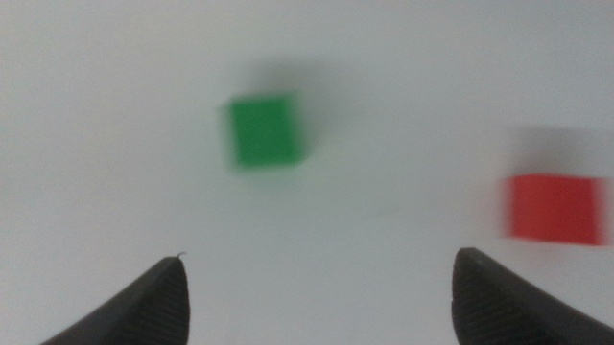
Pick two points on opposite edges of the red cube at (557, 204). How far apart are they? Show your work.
Real span ≈ 4.5 cm
Opposite edges: (557, 175), (557, 241)
Span in the image = 241 - 175 = 66 px
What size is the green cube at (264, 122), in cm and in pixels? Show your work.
Real span ≈ 4.9 cm
Opposite edges: (263, 96), (268, 165)
Span in the image = sqrt((268 - 263)^2 + (165 - 96)^2) = 69 px
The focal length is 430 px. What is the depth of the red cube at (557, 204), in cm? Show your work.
Depth = focal length * real span / span in the image = 430 * 4.5 / 66 = 29.3 cm
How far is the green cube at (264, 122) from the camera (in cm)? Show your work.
Depth = focal length * real span / span in the image = 430 * 4.9 / 69 = 30.5 cm
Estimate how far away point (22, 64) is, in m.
0.351
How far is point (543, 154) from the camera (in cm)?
36.7
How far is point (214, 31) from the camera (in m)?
0.363
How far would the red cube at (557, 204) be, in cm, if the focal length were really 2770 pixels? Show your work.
Depth = focal length * real span / span in the image = 2770 * 4.5 / 66 = 188.9 cm
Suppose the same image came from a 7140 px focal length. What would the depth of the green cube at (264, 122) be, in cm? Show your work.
Depth = focal length * real span / span in the image = 7140 * 4.9 / 69 = 507.0 cm
